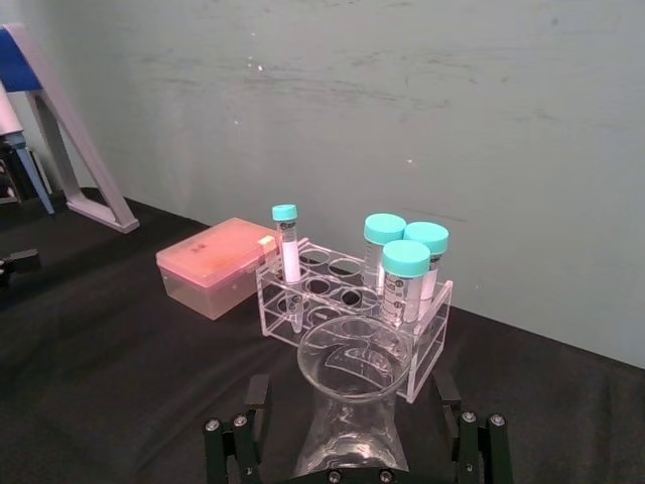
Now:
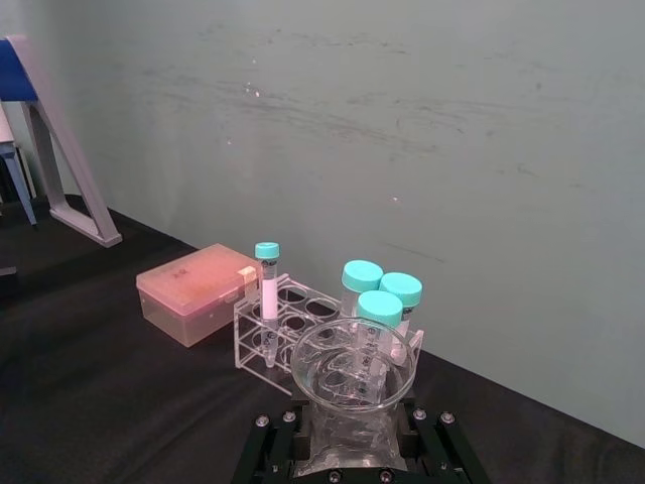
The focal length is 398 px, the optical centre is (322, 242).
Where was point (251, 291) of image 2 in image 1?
[271, 260]
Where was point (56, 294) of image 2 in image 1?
[81, 281]
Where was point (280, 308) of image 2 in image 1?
[303, 271]
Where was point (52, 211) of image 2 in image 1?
[69, 203]
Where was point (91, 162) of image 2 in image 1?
[102, 158]
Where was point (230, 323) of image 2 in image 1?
[253, 293]
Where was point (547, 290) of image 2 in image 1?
[576, 240]
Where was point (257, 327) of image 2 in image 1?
[281, 293]
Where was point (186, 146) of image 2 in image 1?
[194, 131]
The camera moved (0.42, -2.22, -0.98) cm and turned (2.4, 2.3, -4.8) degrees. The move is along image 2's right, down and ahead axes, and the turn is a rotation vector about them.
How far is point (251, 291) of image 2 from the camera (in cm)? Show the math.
In image 1: (271, 260)
Lens distortion: small
Corrected for the turn = (271, 260) rotated by (-2.4, -2.3, 4.8) degrees = (252, 272)
Parallax in y = 272 − 291 = -19 px
Pixels from centre = 272 − 242 = 30 px
Depth = (focal length × move down − pixels from centre × move ahead) ÷ parallax = (398 × (-2.22) − 30 × (-0.98)) ÷ (-19) = (-883.56 − (-29.4)) ÷ (-19) = -854.16 ÷ (-19) = 45.0 cm
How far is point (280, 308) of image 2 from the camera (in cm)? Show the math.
In image 1: (303, 271)
Lens distortion: small
Corrected for the turn = (303, 271) rotated by (-2.4, -2.3, 4.8) degrees = (284, 286)
Parallax in y = 286 − 308 = -22 px
Pixels from centre = 286 − 242 = 44 px
Depth = (focal length × move down − pixels from centre × move ahead) ÷ parallax = (398 × (-2.22) − 44 × (-0.98)) ÷ (-22) = (-883.56 − (-43.12)) ÷ (-22) = -840.44 ÷ (-22) = 38.2 cm
